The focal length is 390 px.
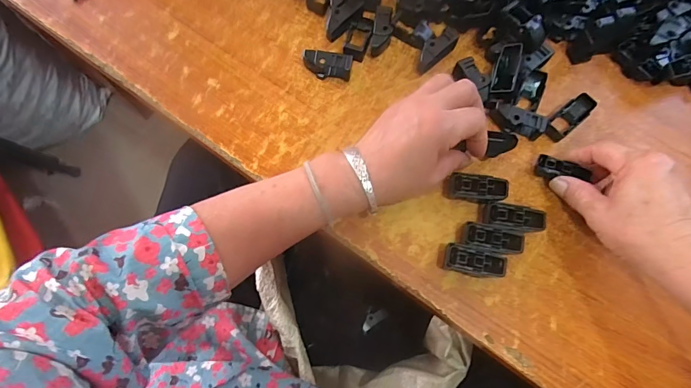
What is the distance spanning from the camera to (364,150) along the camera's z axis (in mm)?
319

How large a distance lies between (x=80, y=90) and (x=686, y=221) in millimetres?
1157

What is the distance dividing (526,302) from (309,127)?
254 mm

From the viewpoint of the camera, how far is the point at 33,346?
19.1 centimetres

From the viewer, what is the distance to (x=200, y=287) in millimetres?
273

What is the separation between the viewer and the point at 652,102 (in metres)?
0.401

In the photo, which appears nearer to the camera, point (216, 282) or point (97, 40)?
point (216, 282)

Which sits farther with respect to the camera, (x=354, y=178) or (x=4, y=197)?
(x=4, y=197)

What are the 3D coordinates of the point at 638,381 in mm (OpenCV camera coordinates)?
(242, 155, 322)

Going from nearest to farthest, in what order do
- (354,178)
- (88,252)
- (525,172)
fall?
(88,252) → (354,178) → (525,172)

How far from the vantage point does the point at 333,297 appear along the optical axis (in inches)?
23.95

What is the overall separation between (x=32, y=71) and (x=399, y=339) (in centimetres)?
92.3

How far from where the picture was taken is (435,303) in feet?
1.103

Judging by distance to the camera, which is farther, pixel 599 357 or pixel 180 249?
pixel 599 357

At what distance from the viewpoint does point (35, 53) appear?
0.831m

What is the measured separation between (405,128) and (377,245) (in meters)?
0.108

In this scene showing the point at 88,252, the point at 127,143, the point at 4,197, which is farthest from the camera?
the point at 127,143

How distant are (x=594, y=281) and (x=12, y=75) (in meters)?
1.049

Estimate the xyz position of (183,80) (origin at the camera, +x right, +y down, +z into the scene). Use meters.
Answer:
(-0.164, -0.115, 0.395)

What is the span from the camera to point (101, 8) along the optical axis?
42.0 cm

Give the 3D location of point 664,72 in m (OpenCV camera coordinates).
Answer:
(0.310, -0.118, 0.379)

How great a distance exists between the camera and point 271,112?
38.7cm

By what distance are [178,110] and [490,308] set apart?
1.131ft
